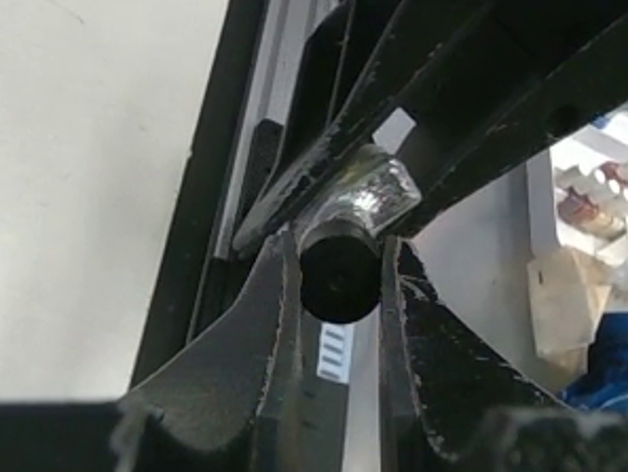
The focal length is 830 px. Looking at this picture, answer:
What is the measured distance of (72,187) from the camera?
59.0 cm

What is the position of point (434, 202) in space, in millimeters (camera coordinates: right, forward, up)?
(32, 216, 9)

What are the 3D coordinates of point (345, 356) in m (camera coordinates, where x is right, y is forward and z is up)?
(0.025, 0.659, -0.093)

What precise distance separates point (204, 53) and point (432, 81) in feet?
1.660

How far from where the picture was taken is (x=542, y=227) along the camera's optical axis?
2.691 feet

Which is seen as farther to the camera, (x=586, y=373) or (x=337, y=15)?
(x=586, y=373)

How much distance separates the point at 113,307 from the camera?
1.884 feet

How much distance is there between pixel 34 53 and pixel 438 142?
471 millimetres

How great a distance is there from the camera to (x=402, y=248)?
0.446 ft

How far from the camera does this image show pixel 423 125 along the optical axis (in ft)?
0.739

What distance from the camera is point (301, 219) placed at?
21.1cm

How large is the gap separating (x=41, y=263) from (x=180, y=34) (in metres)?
0.241

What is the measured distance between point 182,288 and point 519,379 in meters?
0.536

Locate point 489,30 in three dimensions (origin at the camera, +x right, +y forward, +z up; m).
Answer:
(0.049, 0.223, 0.057)

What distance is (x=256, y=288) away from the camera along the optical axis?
0.387 ft

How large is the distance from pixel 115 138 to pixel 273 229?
433mm

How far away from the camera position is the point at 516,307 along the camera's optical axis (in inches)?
31.02

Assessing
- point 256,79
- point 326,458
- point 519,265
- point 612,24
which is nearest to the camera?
point 612,24

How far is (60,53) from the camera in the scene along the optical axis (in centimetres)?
62.4

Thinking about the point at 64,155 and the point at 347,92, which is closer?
the point at 347,92

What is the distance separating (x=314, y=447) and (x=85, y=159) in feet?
0.866

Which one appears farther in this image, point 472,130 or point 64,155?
point 64,155

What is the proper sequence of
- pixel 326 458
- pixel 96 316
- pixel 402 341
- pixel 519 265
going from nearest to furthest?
pixel 402 341 → pixel 96 316 → pixel 326 458 → pixel 519 265
